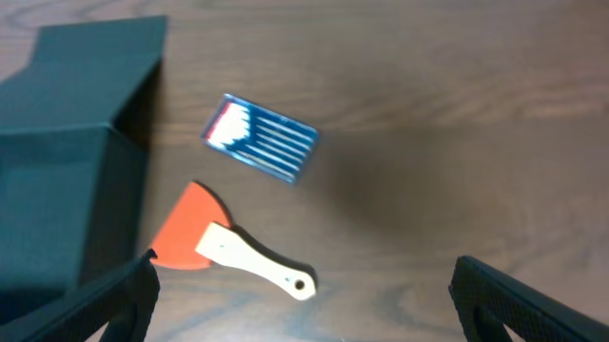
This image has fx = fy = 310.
How much farther forward along the gripper's axis is the handle at (223, 247) than the fingertips? Use meters.
0.19

How much farther forward along the gripper's axis is the blue tool pack than the fingertips? Use meters.
0.29

On which side, left or right, of the fingers is the handle at (223, 247)?
left

Measure the sideways offset of the blue tool pack from the jaws. Use meters. Use signs: + is right.
-0.05

